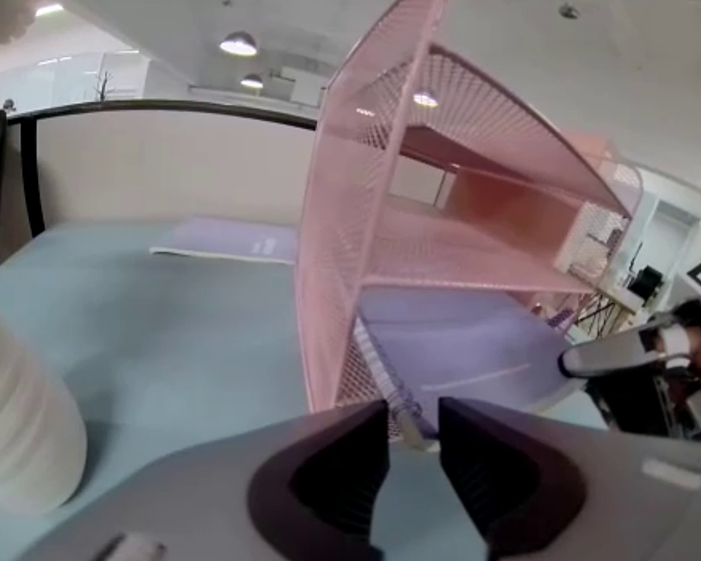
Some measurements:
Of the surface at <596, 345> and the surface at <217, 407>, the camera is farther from the surface at <217, 407>.
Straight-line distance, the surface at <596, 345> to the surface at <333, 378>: 19.7 centimeters.
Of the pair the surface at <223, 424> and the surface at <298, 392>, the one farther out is the surface at <298, 392>.
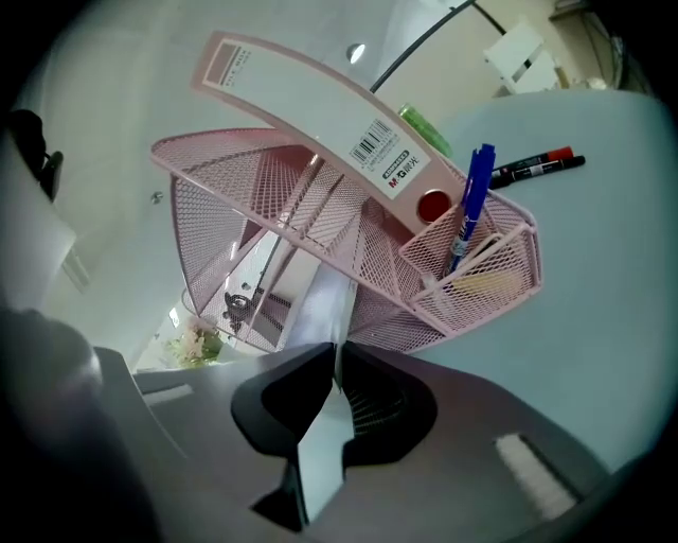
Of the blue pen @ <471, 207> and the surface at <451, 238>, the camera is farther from the surface at <451, 238>.
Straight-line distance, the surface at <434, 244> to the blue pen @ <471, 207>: 4.7 centimeters.
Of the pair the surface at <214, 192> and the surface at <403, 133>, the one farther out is the surface at <403, 133>.
